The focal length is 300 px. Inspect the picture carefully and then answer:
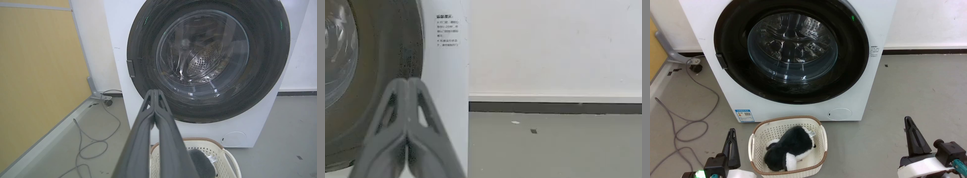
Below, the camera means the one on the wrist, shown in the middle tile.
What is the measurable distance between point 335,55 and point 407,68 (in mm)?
169

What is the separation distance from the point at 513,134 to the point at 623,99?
36.5 centimetres

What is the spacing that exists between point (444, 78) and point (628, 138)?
2.465ft

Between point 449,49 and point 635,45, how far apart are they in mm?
752

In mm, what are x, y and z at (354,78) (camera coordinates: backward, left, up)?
(-417, 187, 14)

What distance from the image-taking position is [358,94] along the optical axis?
1.385 ft

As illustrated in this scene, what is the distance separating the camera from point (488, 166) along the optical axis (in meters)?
0.866

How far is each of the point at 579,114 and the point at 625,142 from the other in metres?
0.159

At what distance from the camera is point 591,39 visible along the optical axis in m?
0.980

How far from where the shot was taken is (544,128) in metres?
1.038

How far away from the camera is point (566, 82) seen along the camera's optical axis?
104.3 cm

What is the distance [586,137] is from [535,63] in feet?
0.860

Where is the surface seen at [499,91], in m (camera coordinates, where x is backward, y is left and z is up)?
(-1.038, -0.049, -0.006)

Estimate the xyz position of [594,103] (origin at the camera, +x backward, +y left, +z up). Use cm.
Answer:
(-108.3, -34.0, -4.3)

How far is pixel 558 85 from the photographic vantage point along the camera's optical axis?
3.422ft

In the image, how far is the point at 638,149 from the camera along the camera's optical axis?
97.3cm

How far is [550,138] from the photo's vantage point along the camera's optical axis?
994 millimetres

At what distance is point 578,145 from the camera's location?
0.972 m
